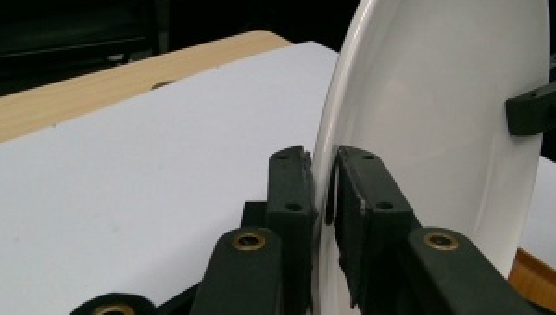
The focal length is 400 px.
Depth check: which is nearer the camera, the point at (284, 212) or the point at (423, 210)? Should be the point at (284, 212).
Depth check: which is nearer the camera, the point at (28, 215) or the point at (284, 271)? Should be the point at (284, 271).
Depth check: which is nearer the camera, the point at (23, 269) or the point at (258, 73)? Should be the point at (23, 269).
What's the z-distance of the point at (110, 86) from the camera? 19.2 inches or so.
